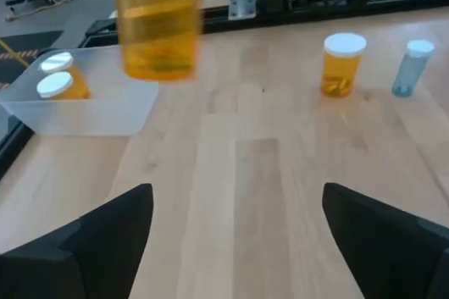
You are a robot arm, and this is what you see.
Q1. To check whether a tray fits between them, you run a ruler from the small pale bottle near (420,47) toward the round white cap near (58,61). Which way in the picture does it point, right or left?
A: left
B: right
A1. A

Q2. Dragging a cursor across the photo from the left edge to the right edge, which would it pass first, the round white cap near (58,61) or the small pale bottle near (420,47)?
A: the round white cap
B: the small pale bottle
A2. A

